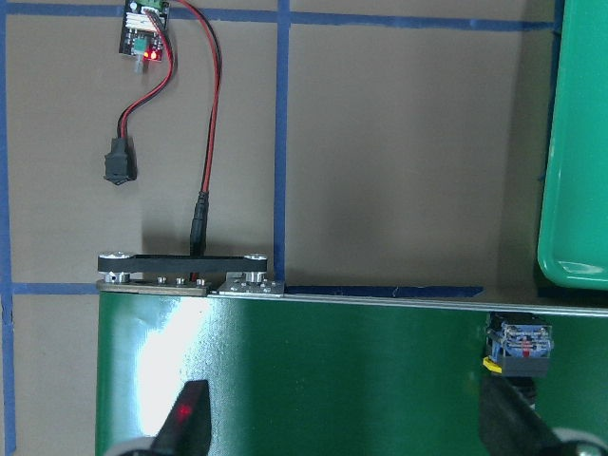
Is point (430, 43) less than 0.2 meters from the camera?
a: No b: Yes

a

For this image, determine the depth of point (129, 265).
a: 0.667 meters b: 0.318 meters

b

Which sits further from the lens, point (453, 332) or point (401, 127)?
a: point (453, 332) b: point (401, 127)

b

